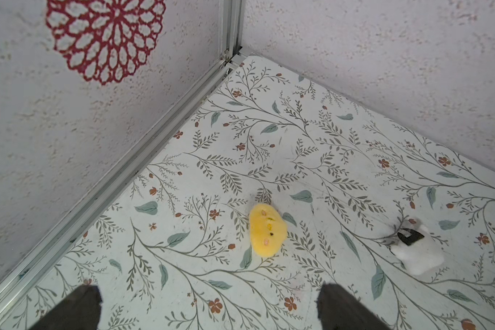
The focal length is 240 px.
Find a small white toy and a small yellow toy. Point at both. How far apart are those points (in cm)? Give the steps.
Small white toy: at (416, 250), depth ≈ 29.3 cm
Small yellow toy: at (266, 224), depth ≈ 30.8 cm
Difference in the image plane ≈ 18.1 cm
Depth difference = 30.8 − 29.3 = 1.5 cm
Total distance = √(difference in the image plane² + depth difference²) = √(18.1² + 1.5²) = 18.2 cm
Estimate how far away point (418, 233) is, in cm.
30.3
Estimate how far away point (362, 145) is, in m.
0.392
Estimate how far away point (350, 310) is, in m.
0.075
